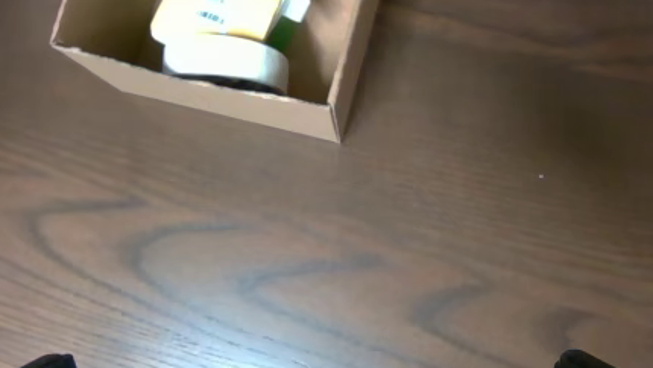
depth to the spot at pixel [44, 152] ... 414 millimeters
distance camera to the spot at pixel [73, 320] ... 390 millimeters
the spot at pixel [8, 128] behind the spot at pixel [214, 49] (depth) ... 120 millimeters
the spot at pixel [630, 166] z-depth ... 373 millimeters
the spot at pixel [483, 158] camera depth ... 383 millimeters
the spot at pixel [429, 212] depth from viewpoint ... 380 millimeters
